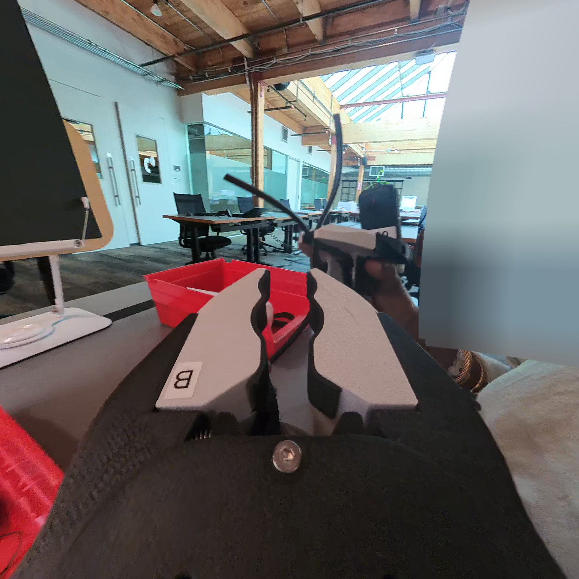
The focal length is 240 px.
> The dark table at (94, 360) — depth? Answer in a sentence.
Its depth is about 0.38 m.
> 1.8 m: is the spot at (400, 43) farther than that from the camera? Return a boolean.
true
> I want to know how far the spot at (163, 59) is from the camera. Answer in a sentence.
It's 3.83 m away.
> which is deeper the spot at (388, 375) or the spot at (201, 240)
Answer in a sentence.
The spot at (201, 240) is more distant.
> Say whether the spot at (150, 204) sits closer to the lens than the spot at (559, 406) does. Return a boolean.
false
> The spot at (350, 243) — depth? Tell me briefly.
Depth: 0.18 m.
